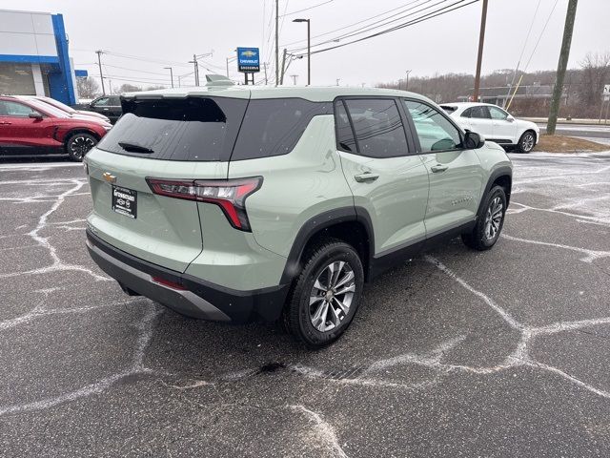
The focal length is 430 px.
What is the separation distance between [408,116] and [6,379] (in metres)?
3.46

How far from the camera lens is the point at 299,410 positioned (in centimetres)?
243

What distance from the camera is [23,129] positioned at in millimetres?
10023

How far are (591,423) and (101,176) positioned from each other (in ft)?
10.7

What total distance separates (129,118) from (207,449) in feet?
7.20

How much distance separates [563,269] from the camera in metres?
4.51

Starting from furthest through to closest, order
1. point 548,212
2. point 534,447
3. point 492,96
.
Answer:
point 492,96 > point 548,212 > point 534,447

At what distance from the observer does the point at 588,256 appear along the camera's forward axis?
4914 mm

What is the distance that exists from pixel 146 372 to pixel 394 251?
6.50 feet

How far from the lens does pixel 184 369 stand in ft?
9.15

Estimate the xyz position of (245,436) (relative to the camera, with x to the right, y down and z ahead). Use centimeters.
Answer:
(-31, 108, 224)

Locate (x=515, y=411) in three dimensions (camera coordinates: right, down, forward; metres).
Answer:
(1.20, 1.04, 2.43)

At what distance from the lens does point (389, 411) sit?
243 cm

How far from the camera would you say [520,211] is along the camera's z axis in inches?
271

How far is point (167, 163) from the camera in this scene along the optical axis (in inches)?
95.5

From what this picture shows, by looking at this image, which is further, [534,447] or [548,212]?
[548,212]

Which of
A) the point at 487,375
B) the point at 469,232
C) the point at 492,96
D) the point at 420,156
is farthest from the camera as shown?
the point at 492,96

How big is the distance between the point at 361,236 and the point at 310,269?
0.60 meters

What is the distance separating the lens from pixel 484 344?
310 centimetres

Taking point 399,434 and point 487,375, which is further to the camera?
point 487,375

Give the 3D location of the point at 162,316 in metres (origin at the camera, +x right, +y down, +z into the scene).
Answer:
(-1.15, 0.70, 3.46)

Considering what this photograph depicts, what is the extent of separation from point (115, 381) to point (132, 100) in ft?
6.07

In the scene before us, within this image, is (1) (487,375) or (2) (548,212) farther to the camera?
(2) (548,212)
